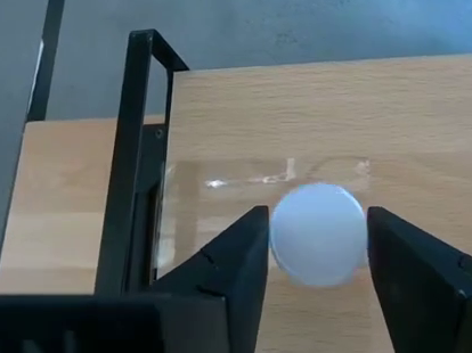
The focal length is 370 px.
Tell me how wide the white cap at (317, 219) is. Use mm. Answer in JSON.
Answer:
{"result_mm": 26}
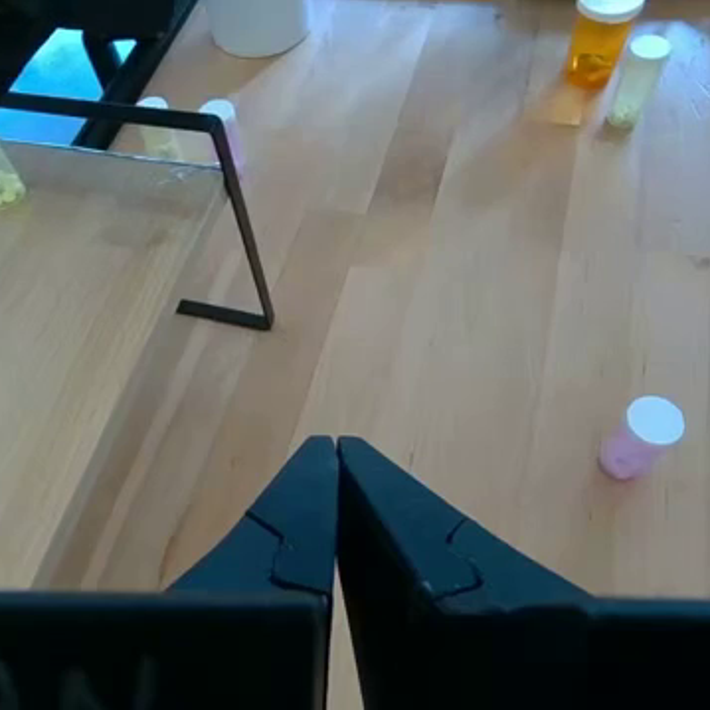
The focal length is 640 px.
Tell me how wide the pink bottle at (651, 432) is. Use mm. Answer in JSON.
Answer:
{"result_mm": 25}
